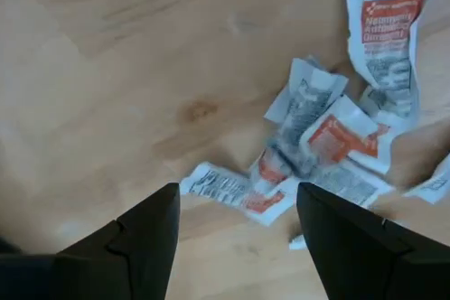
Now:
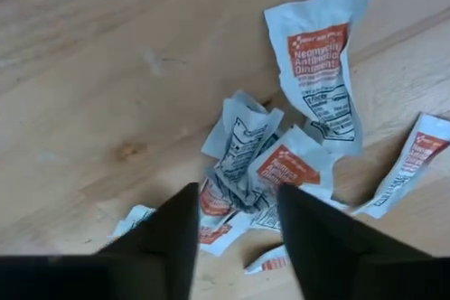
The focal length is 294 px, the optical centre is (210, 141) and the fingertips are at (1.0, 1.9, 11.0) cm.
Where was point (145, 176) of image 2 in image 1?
[211, 137]
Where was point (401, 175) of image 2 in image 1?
out of view
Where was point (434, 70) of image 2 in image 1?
out of view
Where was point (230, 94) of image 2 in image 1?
[299, 58]
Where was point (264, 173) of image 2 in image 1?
[314, 143]
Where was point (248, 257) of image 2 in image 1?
[295, 230]
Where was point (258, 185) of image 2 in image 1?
[310, 155]
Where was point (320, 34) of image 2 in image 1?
[395, 2]
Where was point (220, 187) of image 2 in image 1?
[277, 153]
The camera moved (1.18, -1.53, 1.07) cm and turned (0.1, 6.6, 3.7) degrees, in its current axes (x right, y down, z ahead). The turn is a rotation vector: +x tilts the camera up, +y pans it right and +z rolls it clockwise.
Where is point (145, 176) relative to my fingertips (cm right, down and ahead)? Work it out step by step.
Match in image 1: (211, 137)
Lens distortion: small
With the camera's turn undone = (211, 137) rotated by (-0.1, -6.6, -3.7) degrees = (177, 139)
Disparity in y = 139 − 176 = -37 px
Pixels from centre = 139 − 141 = -2 px
Depth = (focal length × move down − pixels from centre × move ahead) ÷ disparity = (294 × (-1.53) − (-2) × 1.07) ÷ (-37) = (-449.82 − (-2.14)) ÷ (-37) = -447.68 ÷ (-37) = 12.1 cm
Right of the camera = (x − centre x) × depth ÷ focal length = (145 − 210) × 12.1 ÷ 294 = -2.7 cm
Down from the camera = (y − centre y) × depth ÷ focal length = (176 − 141) × 12.1 ÷ 294 = 1.4 cm
Offset = (right, down, depth) − fingertips = (-2.7, 1.4, 12.1) − (1.0, 1.9, 11.0) = (-3.7, -0.5, 1.1) cm
Between the fingers? maybe
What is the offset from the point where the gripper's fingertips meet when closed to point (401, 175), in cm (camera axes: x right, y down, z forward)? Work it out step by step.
Match in image 1: out of view, so can't triangulate
Depth by eye ≈ 13.4 cm
Right of the camera = (x − centre x) × depth ÷ focal length = (401 − 210) × 13.4 ÷ 294 = 8.7 cm
Down from the camera = (y − centre y) × depth ÷ focal length = (175 − 141) × 13.4 ÷ 294 = 1.5 cm
Offset = (right, down, depth) − fingertips = (8.7, 1.5, 13.4) − (1.0, 1.9, 11.0) = (7.7, -0.4, 2.4) cm
Between the fingers? no
